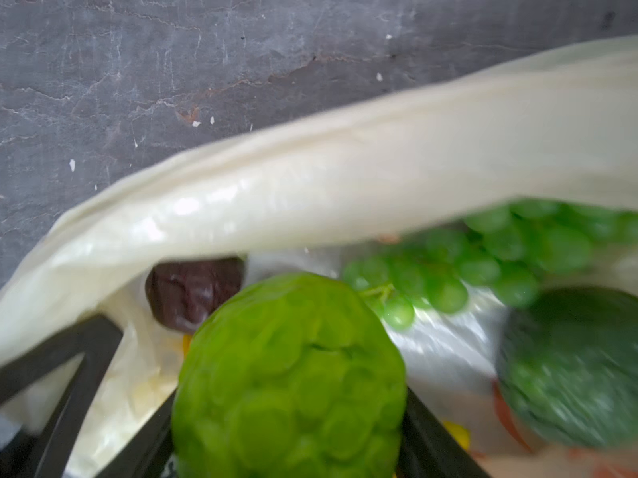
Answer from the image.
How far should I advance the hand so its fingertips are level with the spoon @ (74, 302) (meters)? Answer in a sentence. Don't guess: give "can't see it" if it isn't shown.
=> can't see it
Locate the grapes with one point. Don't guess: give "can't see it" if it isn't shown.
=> (487, 259)
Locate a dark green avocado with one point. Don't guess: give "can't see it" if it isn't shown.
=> (593, 369)
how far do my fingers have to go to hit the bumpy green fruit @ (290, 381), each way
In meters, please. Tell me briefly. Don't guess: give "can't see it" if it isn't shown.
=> Should be 0.001m to the left, 0.031m up and 0.019m back.
